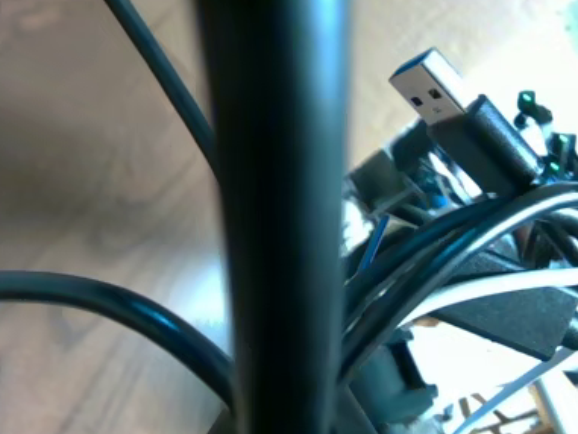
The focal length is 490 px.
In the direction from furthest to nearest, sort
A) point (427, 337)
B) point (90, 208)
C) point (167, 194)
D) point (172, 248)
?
1. point (167, 194)
2. point (172, 248)
3. point (90, 208)
4. point (427, 337)

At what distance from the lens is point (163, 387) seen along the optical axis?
1.329ft

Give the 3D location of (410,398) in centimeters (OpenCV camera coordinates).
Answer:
(8.9, 13.3, 35.6)

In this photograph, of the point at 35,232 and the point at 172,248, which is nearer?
the point at 35,232

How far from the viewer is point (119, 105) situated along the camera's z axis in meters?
0.604

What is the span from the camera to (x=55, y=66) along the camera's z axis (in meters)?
0.549

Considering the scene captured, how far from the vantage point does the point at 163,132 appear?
2.131ft

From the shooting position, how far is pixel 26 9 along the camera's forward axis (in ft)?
1.870

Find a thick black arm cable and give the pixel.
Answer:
(264,181)

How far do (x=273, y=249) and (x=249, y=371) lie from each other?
0.055 ft

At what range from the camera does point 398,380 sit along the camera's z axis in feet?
1.193

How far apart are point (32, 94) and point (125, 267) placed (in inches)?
7.94

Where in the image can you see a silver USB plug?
(430,87)

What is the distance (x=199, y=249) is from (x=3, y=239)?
0.220 meters

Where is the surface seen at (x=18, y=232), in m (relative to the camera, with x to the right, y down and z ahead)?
(-0.210, 0.013, 0.385)

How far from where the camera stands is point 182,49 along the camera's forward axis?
80.8 cm

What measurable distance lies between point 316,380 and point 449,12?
0.820 m

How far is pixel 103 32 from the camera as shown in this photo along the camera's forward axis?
68.2 centimetres

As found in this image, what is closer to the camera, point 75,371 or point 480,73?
point 75,371
